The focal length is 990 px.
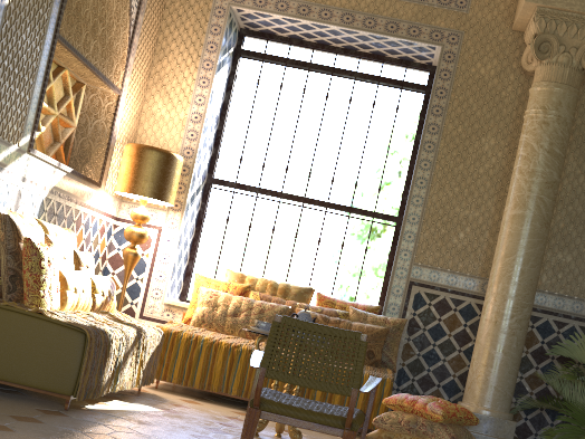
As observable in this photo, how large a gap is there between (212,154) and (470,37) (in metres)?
3.85

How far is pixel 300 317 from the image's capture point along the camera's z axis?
31.1ft

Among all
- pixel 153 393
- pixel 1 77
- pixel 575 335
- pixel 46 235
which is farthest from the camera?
pixel 575 335

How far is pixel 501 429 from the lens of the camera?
11378 millimetres

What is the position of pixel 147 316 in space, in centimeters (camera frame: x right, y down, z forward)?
(-189, 127, 1288)

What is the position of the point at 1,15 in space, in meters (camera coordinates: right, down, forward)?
(-2.44, -1.71, 8.46)

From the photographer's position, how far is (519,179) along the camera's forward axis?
11828 mm

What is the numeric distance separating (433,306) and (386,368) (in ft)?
3.65

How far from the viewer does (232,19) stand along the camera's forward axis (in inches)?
534

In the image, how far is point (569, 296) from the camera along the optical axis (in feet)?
40.8

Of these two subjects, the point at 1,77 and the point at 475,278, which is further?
the point at 475,278

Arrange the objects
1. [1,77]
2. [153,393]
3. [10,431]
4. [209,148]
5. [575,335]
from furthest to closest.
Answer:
[209,148] → [575,335] → [153,393] → [1,77] → [10,431]

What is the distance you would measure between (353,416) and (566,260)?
6.78 m

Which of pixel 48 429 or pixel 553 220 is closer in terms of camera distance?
pixel 48 429

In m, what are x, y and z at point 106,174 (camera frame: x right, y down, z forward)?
(-2.28, -0.54, 12.21)

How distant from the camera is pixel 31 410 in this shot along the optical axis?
25.8 feet

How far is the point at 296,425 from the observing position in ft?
20.9

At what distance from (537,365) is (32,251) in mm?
6789

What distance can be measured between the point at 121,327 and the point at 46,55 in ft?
8.85

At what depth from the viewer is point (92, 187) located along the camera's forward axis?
38.5ft

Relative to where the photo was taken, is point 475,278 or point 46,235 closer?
point 46,235

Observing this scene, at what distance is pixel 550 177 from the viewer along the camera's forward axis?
11.7 metres

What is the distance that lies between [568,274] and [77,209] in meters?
6.11
